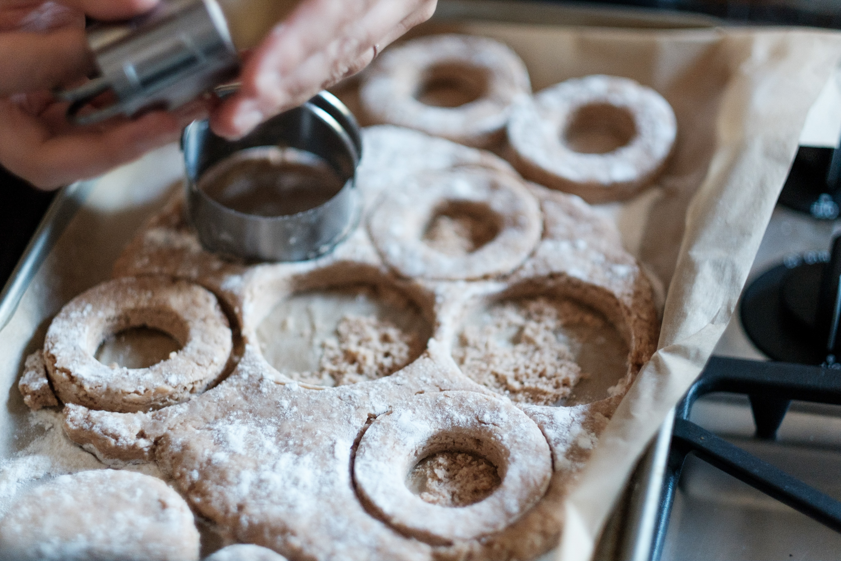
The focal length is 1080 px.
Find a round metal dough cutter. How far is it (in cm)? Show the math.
Location: (294, 145)
Edges: (190, 216), (360, 150)
Span in the image = √((360 − 190)² + (216 − 150)²) = 182 px
Real span ≈ 8.3 cm
Depth = focal length × real span / span in the image = 1080 × 8.3 / 182 = 49.3 cm
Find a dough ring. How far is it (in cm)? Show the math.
Location: (452, 435)
Edges: (353, 468), (550, 458)
Span in the image = √((550 − 353)² + (468 − 458)²) = 197 px
Real span ≈ 7.3 cm
Depth = focal length × real span / span in the image = 1080 × 7.3 / 197 = 40.0 cm
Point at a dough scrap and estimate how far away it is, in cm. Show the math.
Location: (36, 383)
Edges: (32, 353), (40, 408)
Span in the image = √((40 − 32)² + (408 − 353)²) = 56 px
Real span ≈ 2.2 cm
Depth = focal length × real span / span in the image = 1080 × 2.2 / 56 = 42.4 cm
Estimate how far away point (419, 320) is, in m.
0.470
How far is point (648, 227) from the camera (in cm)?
50.2
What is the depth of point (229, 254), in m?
0.472
